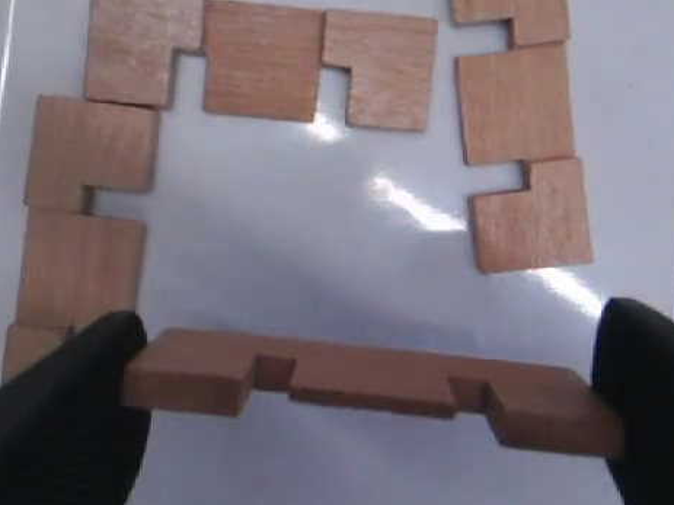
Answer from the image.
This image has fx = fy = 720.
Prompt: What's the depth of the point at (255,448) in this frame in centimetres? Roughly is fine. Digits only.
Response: 17

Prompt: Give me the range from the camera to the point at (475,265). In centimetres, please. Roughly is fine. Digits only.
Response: 17

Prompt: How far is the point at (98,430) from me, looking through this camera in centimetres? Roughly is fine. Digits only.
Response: 10

